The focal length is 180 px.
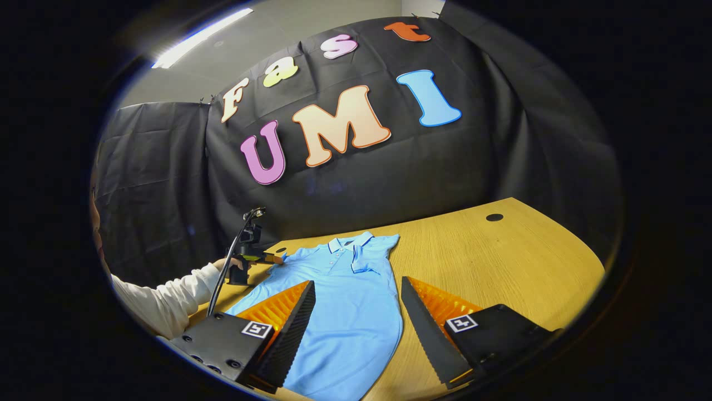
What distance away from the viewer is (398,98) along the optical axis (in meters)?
0.551

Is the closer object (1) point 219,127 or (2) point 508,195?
(2) point 508,195

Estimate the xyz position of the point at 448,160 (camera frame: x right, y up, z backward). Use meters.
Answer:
(0.328, 0.184, -0.560)

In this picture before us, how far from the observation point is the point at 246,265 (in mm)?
420

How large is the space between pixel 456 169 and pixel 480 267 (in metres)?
0.423

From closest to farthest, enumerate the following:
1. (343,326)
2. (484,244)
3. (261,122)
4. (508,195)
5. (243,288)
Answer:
(343,326) → (484,244) → (243,288) → (508,195) → (261,122)

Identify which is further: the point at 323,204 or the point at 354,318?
the point at 323,204

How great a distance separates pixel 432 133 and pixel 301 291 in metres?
0.647

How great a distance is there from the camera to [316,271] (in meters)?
0.459

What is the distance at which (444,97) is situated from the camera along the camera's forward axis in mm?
491

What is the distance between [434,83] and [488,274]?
0.726m

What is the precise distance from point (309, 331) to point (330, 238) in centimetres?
51.2

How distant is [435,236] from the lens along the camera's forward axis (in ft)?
1.539

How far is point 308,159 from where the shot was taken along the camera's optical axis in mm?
704

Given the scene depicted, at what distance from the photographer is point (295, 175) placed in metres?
0.739

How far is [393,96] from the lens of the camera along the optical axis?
1.820 feet

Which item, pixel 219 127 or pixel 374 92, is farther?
pixel 219 127

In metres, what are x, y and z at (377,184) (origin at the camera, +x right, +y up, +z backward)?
(0.079, 0.092, -0.663)

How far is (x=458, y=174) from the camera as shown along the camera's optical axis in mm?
562

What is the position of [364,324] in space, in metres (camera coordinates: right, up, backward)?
(0.013, -0.224, -0.235)

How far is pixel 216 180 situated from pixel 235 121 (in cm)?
42.0

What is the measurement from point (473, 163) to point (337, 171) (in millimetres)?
524

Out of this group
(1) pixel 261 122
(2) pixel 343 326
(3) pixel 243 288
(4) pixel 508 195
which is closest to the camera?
(2) pixel 343 326
